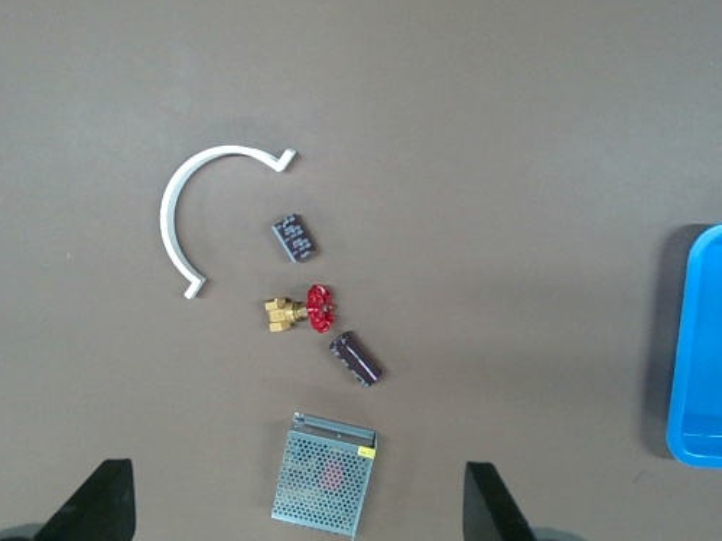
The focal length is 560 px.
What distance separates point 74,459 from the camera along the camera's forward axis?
26.14 inches

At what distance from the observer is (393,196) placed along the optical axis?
61.9 cm

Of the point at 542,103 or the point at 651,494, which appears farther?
the point at 651,494

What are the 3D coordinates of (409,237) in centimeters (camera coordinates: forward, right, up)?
(62.4, 5.3, 3.6)

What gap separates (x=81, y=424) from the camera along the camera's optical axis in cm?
65.9

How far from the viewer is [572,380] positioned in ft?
2.098

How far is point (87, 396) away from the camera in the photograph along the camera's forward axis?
654 mm

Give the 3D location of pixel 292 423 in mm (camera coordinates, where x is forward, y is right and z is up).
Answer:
(631, -78, -174)

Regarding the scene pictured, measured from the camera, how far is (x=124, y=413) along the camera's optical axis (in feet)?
2.151

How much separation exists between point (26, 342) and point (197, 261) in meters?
0.235

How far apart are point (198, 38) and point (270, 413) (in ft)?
1.410

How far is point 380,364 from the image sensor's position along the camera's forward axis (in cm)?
64.2

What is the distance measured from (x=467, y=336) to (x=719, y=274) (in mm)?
277

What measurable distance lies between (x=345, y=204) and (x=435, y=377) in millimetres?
221

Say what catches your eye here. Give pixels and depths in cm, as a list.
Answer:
- table (192,427): 65.6 cm

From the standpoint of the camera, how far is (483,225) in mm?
621
